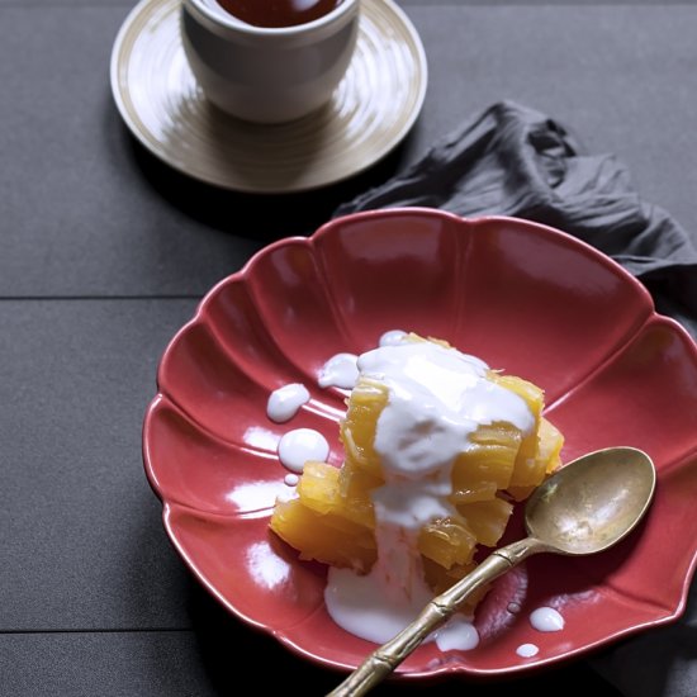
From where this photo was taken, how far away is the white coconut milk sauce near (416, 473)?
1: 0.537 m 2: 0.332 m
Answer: 1
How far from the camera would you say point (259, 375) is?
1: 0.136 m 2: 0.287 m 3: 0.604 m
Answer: 3
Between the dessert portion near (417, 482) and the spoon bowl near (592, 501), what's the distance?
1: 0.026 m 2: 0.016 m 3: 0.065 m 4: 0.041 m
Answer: 3
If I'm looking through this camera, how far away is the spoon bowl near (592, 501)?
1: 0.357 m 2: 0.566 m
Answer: 2
